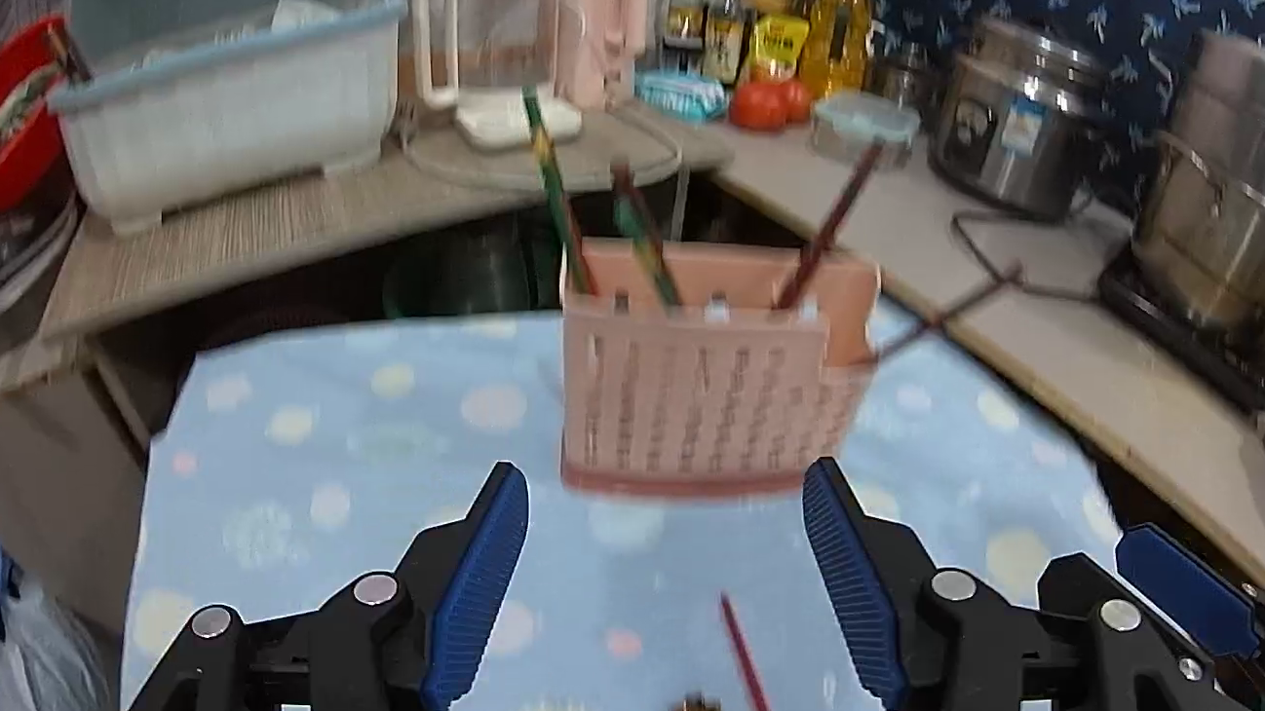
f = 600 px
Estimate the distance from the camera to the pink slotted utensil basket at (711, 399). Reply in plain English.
Somewhere near 12.8 inches.
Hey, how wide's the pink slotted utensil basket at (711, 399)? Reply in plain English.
Probably around 6.9 inches.
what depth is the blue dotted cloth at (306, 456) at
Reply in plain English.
Around 13.9 inches.
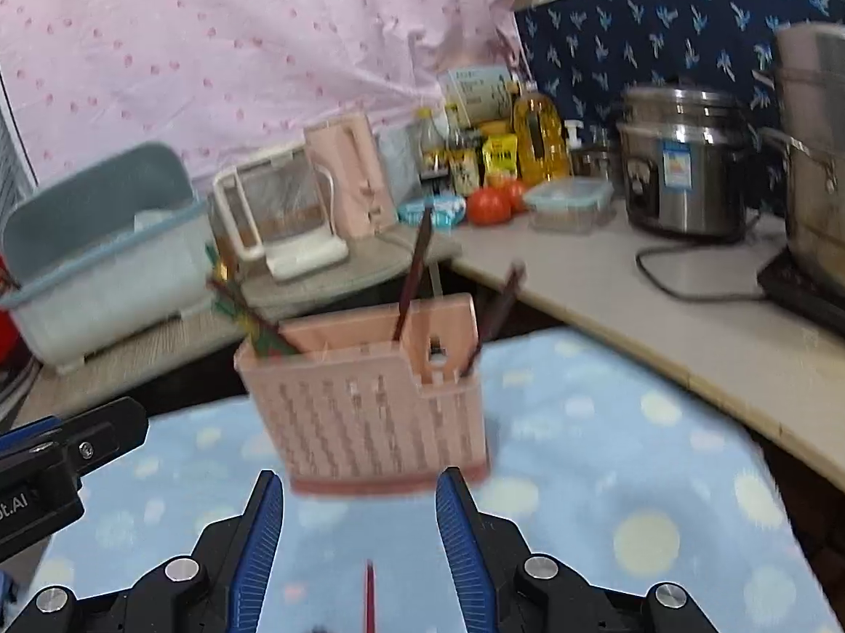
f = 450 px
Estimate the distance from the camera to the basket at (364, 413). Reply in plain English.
Somewhere near 13.4 inches.
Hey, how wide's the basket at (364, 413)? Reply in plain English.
Probably around 6.9 inches.
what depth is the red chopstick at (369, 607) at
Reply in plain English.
Around 11.5 inches.
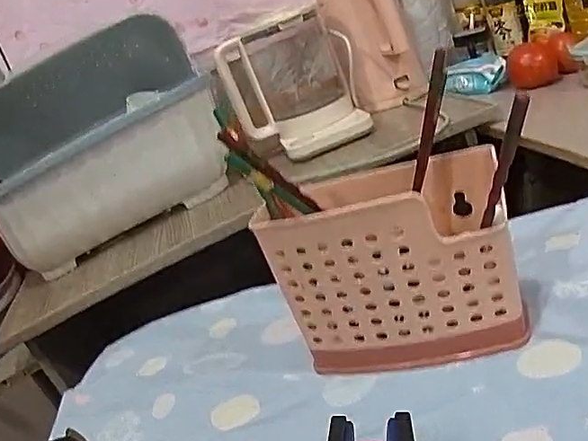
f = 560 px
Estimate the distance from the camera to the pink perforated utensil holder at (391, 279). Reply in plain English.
Somewhere near 16.0 inches.
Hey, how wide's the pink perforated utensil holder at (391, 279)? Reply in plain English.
Probably around 7.1 inches.
